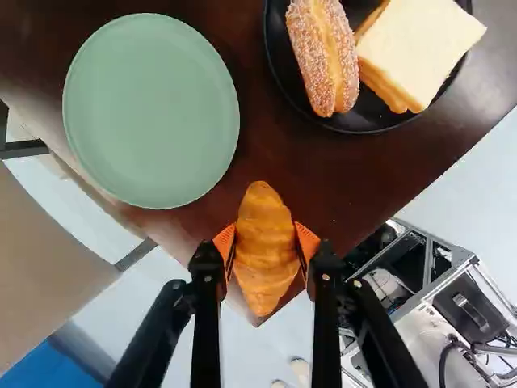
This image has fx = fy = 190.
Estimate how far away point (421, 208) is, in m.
1.011
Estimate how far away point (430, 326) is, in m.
0.545
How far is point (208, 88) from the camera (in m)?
0.261
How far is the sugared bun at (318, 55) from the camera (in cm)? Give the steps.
Physical size: about 6.2 cm
Edge pixels: (297, 62), (355, 44)
Size in pixels = sqrt((355 - 297)^2 + (62 - 44)^2) = 61 px
Depth = focal length * physical size / size in pixels = 190 * 6.2 / 61 = 19.3 cm
